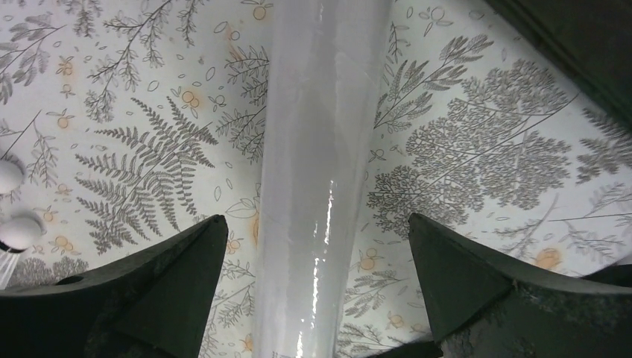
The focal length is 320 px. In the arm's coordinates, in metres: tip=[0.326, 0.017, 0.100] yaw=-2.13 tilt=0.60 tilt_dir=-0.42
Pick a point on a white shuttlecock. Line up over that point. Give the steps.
White shuttlecock: at (12, 175)
Where the gripper would land: (324, 194)
Error right in the picture ~ -0.254 m
Error up in the picture ~ -0.005 m (as if seen from straight overhead; perspective puts the point's pixel above the landing spot)
Picture right, in the arm's axes = (cos(yaw), sin(yaw)) = (cos(-2.13), sin(-2.13)) = (-0.531, -0.848)
Picture up, in the arm's axes = (-sin(yaw), cos(yaw)) = (0.848, -0.531)
Move = error right * picture right + error up * picture up = -0.254 * (-0.531, -0.848) + (-0.005) * (0.848, -0.531) = (0.131, 0.218) m
New position = tip + move = (0.326, 0.017) + (0.131, 0.218) = (0.457, 0.235) m
Length of the move = sqrt(0.131**2 + 0.218**2) = 0.254 m
Lined up already (within 0.02 m)? 0.254 >= 0.02, so no
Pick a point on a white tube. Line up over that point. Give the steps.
White tube: at (330, 31)
Where the gripper would land: (324, 194)
Error right in the picture ~ 0.003 m
Error up in the picture ~ 0.088 m
Picture right, in the arm's axes = (cos(yaw), sin(yaw)) = (cos(-2.13), sin(-2.13)) = (-0.531, -0.848)
Picture up, in the arm's axes = (-sin(yaw), cos(yaw)) = (0.848, -0.531)
Move = error right * picture right + error up * picture up = 0.003 * (-0.531, -0.848) + 0.088 * (0.848, -0.531) = (0.073, -0.049) m
New position = tip + move = (0.326, 0.017) + (0.073, -0.049) = (0.399, -0.032) m
Length of the move = sqrt(0.073**2 + (-0.049)**2) = 0.088 m
Lined up already (within 0.02 m)? 0.088 >= 0.02, so no
